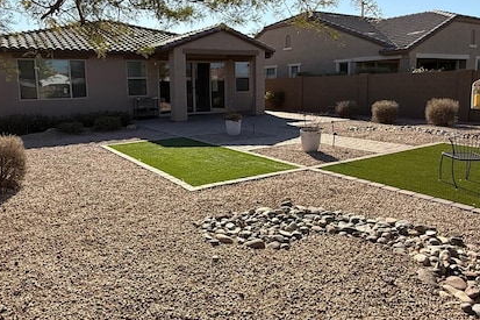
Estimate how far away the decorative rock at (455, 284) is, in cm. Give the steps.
Edges: (445, 278), (466, 287)
Real span ~ 20.9 cm
Span in the image = sqrt((466 - 445)**2 + (287 - 278)**2) = 23 px
Focal length ~ 380 px
Depth = focal length * real span / span in the image = 380 * 20.9 / 23 = 345.3 cm
